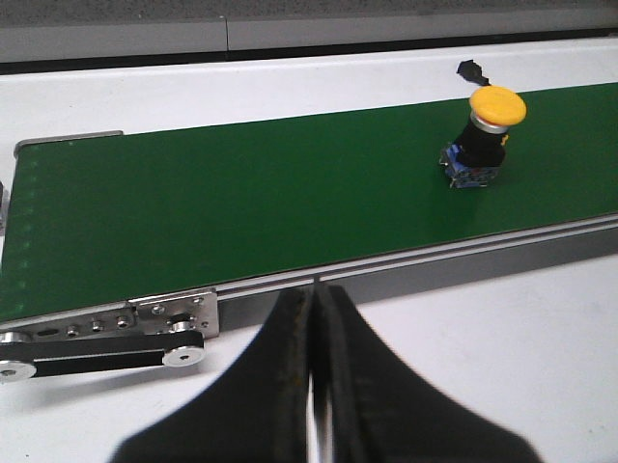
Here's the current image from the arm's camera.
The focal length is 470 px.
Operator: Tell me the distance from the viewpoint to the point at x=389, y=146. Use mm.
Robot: around 396 millimeters
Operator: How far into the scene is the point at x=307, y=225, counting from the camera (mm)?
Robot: around 339 millimeters
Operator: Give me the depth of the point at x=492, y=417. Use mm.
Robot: around 335 millimeters
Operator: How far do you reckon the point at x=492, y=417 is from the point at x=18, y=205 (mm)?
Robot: around 361 millimeters
